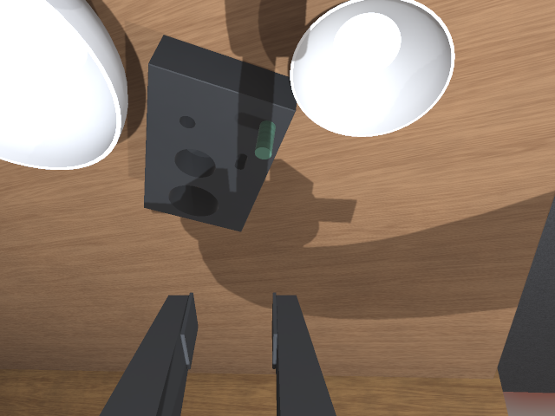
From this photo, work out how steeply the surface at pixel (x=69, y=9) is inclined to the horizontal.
Around 85 degrees
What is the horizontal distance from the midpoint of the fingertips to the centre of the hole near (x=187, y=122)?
Around 7 centimetres
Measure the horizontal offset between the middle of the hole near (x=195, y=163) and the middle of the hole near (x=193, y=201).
Around 5 centimetres
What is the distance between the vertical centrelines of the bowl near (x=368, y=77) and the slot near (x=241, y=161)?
Around 10 centimetres
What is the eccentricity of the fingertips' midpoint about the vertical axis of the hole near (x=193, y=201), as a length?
Around 14 centimetres
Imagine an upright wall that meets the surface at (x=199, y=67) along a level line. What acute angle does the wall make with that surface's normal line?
Around 90 degrees
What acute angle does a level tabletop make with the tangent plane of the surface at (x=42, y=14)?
Around 0 degrees
